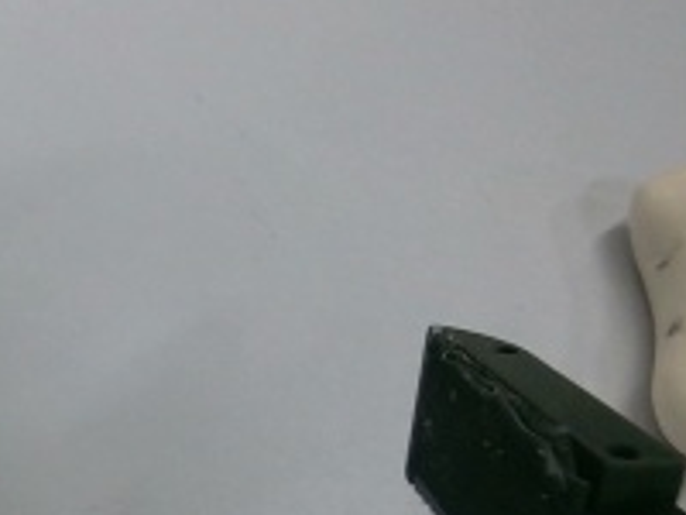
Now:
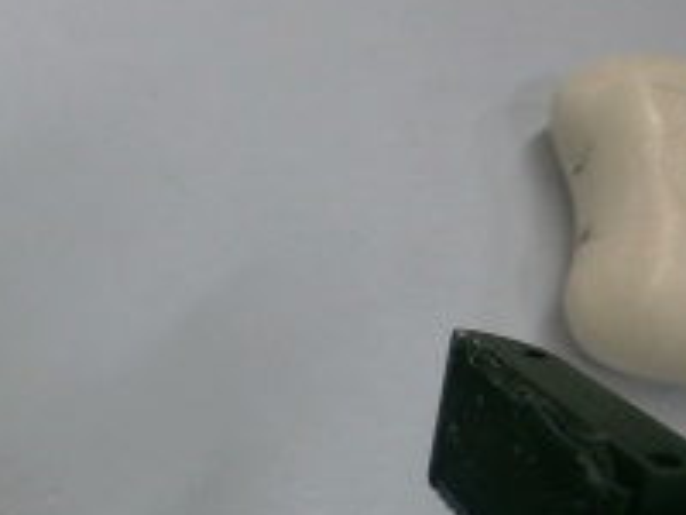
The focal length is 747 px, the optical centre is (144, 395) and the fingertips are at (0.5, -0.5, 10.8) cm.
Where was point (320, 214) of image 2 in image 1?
[402, 273]
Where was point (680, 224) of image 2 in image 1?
out of view
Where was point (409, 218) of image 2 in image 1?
[491, 290]
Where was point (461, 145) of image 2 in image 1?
[538, 229]
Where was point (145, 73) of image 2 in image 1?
[223, 111]
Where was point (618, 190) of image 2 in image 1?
out of view
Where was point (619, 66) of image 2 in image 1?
out of view
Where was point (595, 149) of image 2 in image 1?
[683, 246]
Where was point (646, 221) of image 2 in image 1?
out of view
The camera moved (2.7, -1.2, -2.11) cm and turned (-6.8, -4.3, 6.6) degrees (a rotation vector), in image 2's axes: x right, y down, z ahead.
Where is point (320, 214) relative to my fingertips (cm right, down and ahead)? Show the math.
Same point in image 1: (402, 273)
Lens distortion: small
With the camera's turn undone = (402, 273) rotated by (6.8, 4.3, -6.6) degrees = (453, 140)
Shift in x = 453 - 320 = 133 px
Pixels from centre = 453 - 144 = 309 px
Depth = (focal length * move right - pixels from centre * move ahead) / shift = (747 * 2.7 - 309 * (-2.11)) / 133 = (2016.9 - (-651.99)) / 133 = 2668.89 / 133 = 20.1 cm
Right of the camera = (x - centre x) * depth / focal length = (320 - 144) * 20.1 / 747 = 4.7 cm
Down from the camera = (y - centre y) * depth / focal length = (214 - 395) * 20.1 / 747 = -4.9 cm
From the fingertips = (right, down, depth) - fingertips = (4.7, -4.9, 20.1) - (0.5, -0.5, 10.8) = (4.2, -4.4, 9.3) cm
Would closing now pinch that exact spot? no
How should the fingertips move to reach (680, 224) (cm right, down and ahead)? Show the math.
Same point in image 1: out of view, so can't triangulate
Depth by eye: about 17.4 cm
Right of the camera = (x - centre x) * depth / focal length = (680 - 144) * 17.4 / 747 = 12.5 cm
Down from the camera = (y - centre y) * depth / focal length = (224 - 395) * 17.4 / 747 = -4.0 cm
From the fingertips = (right, down, depth) - fingertips = (12.5, -4.0, 17.4) - (0.5, -0.5, 10.8) = (12.0, -3.5, 6.6) cm
Would closing now pinch that exact spot? no
